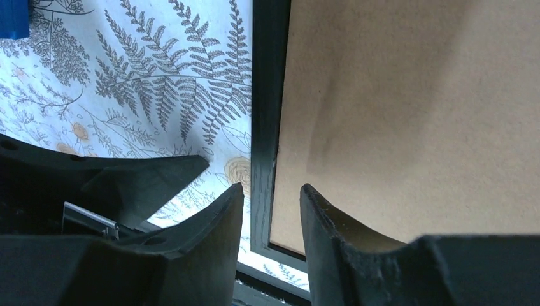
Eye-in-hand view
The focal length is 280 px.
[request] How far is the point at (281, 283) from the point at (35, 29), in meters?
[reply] 0.29 meters
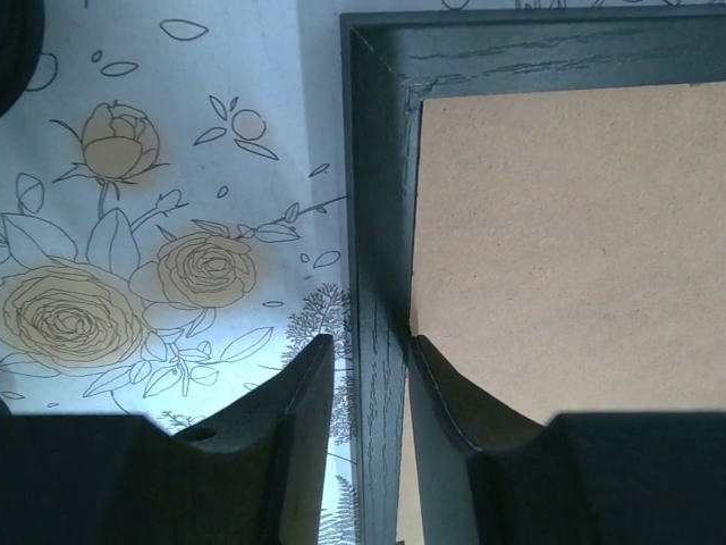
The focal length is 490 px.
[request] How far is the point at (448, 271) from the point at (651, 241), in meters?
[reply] 0.07 meters
